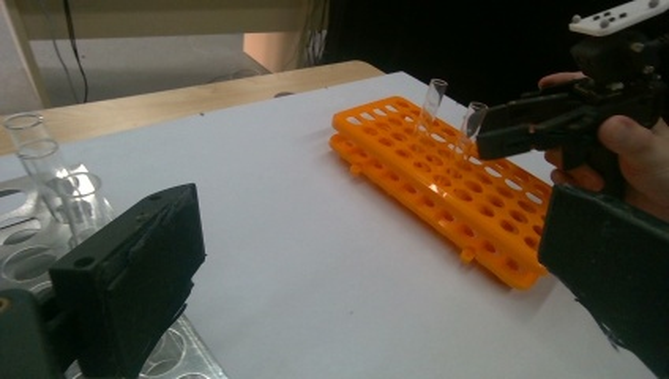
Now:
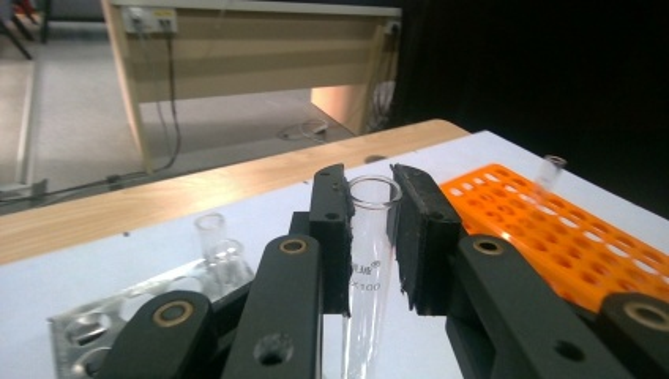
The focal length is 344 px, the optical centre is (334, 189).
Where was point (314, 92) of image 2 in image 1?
[246, 40]
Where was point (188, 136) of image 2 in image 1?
[101, 84]
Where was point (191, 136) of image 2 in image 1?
[105, 84]
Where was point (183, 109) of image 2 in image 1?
[93, 53]
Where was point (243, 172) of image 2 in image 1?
[133, 106]
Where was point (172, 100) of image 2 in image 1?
[72, 39]
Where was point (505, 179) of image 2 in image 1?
[405, 110]
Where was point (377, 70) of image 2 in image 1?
[310, 16]
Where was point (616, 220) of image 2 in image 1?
hidden
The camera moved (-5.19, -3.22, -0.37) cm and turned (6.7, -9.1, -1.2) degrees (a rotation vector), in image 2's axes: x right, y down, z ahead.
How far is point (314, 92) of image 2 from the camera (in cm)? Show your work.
Match in image 1: (246, 40)
Lens distortion: small
Without the rotation = (246, 40) rotated by (-6.7, 9.1, 1.2) degrees = (307, 88)
Disparity in x = 307 - 314 = -7 px, too small to triangulate
Estimated depth ~ 237.8 cm
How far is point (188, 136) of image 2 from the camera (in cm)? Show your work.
Match in image 1: (101, 84)
Lens distortion: small
Without the rotation = (101, 84) rotated by (-6.7, 9.1, 1.2) degrees = (180, 130)
Disparity in x = 180 - 188 = -8 px, too small to triangulate
Estimated depth ~ 184.8 cm
